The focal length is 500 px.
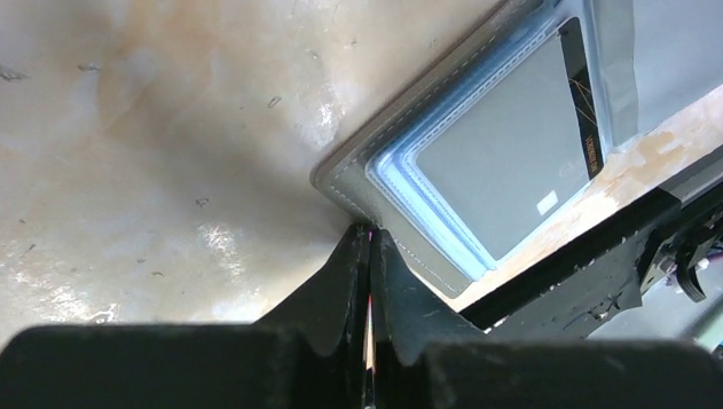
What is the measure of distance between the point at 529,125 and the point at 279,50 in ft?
0.250

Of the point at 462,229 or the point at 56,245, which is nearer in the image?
the point at 56,245

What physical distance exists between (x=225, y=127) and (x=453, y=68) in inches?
2.23

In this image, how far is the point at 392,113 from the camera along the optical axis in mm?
121

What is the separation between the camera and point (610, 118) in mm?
157

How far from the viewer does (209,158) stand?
10.7 cm

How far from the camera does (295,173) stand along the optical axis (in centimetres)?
12.2

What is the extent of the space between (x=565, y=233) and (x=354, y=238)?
146 mm

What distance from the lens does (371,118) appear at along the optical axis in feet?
0.403

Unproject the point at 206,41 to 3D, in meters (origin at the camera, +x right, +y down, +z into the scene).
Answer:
(-0.028, -0.030, 0.089)

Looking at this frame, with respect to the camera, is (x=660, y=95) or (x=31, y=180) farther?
(x=660, y=95)

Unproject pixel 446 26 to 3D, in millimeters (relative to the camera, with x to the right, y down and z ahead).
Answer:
(20, -42, 115)

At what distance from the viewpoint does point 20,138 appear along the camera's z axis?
0.084m

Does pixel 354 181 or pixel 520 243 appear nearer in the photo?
pixel 354 181

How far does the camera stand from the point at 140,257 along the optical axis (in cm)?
11.5

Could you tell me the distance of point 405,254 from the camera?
0.529 ft

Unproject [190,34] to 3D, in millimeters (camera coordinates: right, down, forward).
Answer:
(-30, -30, 87)

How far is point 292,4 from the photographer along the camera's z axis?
0.093 metres

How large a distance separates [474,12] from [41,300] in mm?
118

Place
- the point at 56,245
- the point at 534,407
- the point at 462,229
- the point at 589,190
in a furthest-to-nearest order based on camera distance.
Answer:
the point at 589,190
the point at 462,229
the point at 56,245
the point at 534,407

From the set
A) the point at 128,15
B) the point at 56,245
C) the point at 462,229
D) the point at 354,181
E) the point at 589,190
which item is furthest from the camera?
the point at 589,190

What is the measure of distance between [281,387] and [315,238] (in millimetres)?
112

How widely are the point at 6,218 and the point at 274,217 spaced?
0.057 meters
